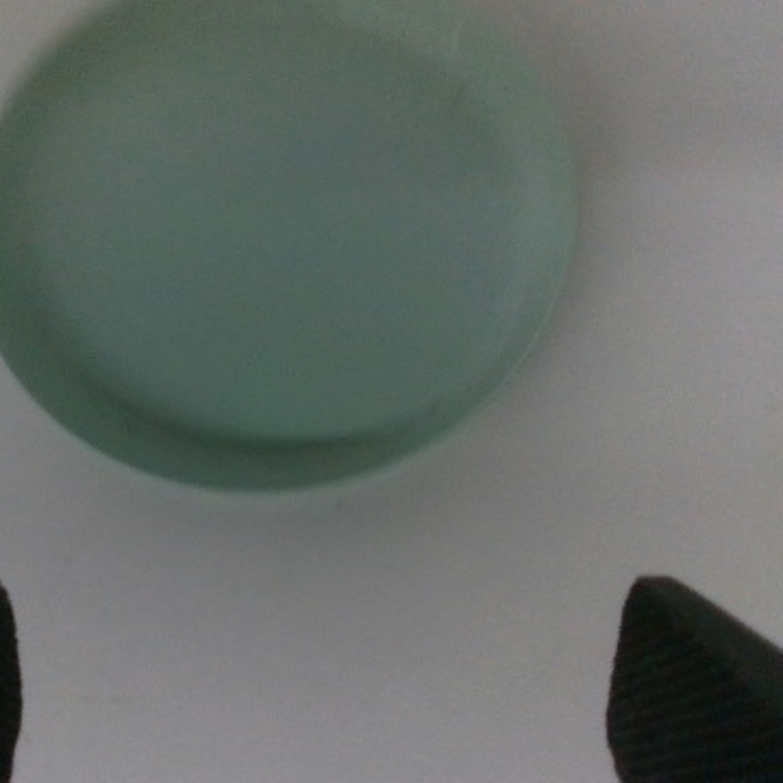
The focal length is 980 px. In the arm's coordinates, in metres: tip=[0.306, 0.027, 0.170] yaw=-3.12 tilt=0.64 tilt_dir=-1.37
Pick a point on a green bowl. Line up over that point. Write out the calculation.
Green bowl: at (272, 209)
Where the gripper would land: (362, 660)
Gap right in the picture: about -0.026 m
Gap up in the picture: about 0.144 m
Picture right, in the arm's axes = (cos(yaw), sin(yaw)) = (cos(-3.12), sin(-3.12)) = (-1.000, -0.022)
Picture up, in the arm's axes = (-sin(yaw), cos(yaw)) = (0.022, -1.000)
Move = gap right * picture right + gap up * picture up = -0.026 * (-1.000, -0.022) + 0.144 * (0.022, -1.000) = (0.029, -0.143) m
Target = tip + move = (0.306, 0.027) + (0.029, -0.143) = (0.335, -0.116) m
Distance to move = sqrt(0.029^2 + (-0.143)^2) = 0.146 m
Lined up already (within 0.02 m)? 0.146 >= 0.02, so no
